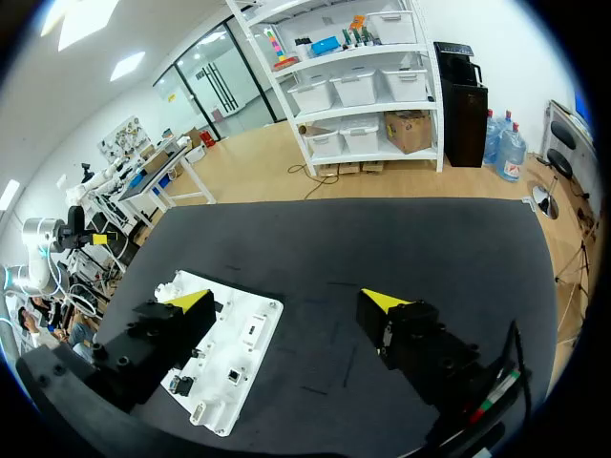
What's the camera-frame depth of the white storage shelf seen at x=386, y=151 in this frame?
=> 1.343 m
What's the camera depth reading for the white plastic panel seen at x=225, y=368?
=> 0.237 m
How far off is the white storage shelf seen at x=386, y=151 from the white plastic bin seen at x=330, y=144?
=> 0.439 m
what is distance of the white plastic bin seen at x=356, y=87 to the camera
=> 1.028 m
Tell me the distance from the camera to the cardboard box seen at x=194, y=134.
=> 3.340 m
